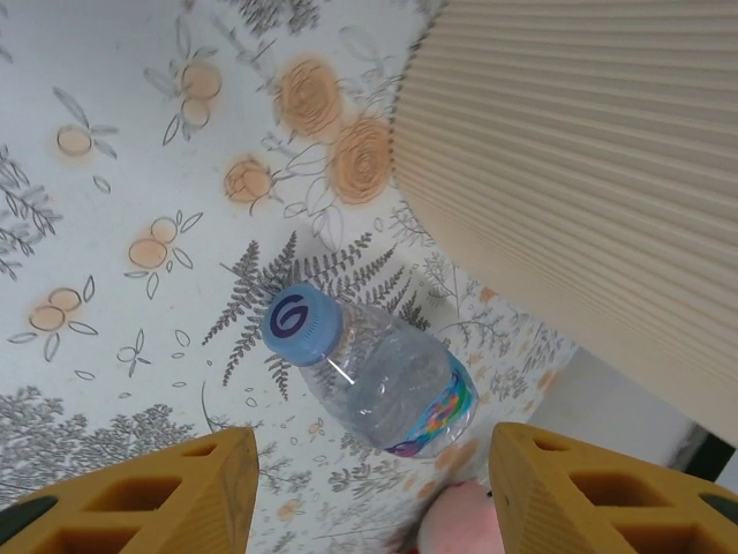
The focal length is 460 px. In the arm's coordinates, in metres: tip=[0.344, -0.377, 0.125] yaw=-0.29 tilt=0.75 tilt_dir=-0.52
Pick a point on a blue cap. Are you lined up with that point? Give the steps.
Blue cap: pixel (303, 320)
Where the gripper would land if lowered vertically: (165, 251)
Offset right in the image ≈ 0.035 m
Offset up in the image ≈ -0.032 m
Image right, in the arm's axes = (cos(yaw), sin(yaw)) = (cos(-0.29), sin(-0.29)) = (0.958, -0.286)
Image up, in the arm's axes = (-sin(yaw), cos(yaw)) = (0.286, 0.958)
Move = offset right * image right + offset up * image up = 0.035 * (0.958, -0.286) + (-0.032) * (0.286, 0.958) = (0.024, -0.041) m
Goal = tip + move = (0.344, -0.377) + (0.024, -0.041) = (0.368, -0.418) m
Distance to move = sqrt(0.024^2 + (-0.041)^2) = 0.048 m
Lined up (within 0.02 m)? 0.048 >= 0.02, so no
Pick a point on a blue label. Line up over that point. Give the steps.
Blue label: pixel (454, 401)
Where the gripper would land if lowered vertically: (165, 251)
Offset right in the image ≈ 0.110 m
Offset up in the image ≈ -0.121 m
Image right, in the arm's axes = (cos(yaw), sin(yaw)) = (cos(-0.29), sin(-0.29)) = (0.958, -0.286)
Image up, in the arm's axes = (-sin(yaw), cos(yaw)) = (0.286, 0.958)
Move = offset right * image right + offset up * image up = 0.110 * (0.958, -0.286) + (-0.121) * (0.286, 0.958) = (0.071, -0.147) m
Goal = tip + move = (0.344, -0.377) + (0.071, -0.147) = (0.415, -0.524) m
Distance to move = sqrt(0.071^2 + (-0.147)^2) = 0.163 m
Lined up to begin with (within 0.02 m)? 0.163 >= 0.02, so no
